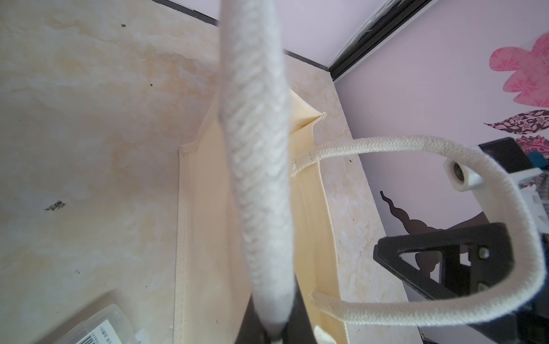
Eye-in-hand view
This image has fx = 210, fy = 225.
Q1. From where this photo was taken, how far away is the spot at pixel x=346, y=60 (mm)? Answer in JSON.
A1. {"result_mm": 623}

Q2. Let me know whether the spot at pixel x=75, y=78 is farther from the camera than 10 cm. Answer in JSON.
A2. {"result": true}

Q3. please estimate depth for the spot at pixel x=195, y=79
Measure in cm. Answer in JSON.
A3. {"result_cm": 32.1}

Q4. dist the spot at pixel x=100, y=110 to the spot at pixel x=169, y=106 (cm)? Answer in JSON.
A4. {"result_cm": 7.5}

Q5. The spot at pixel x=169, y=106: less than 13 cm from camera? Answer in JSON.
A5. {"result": false}

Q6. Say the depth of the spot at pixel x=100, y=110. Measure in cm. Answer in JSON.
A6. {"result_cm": 23.0}

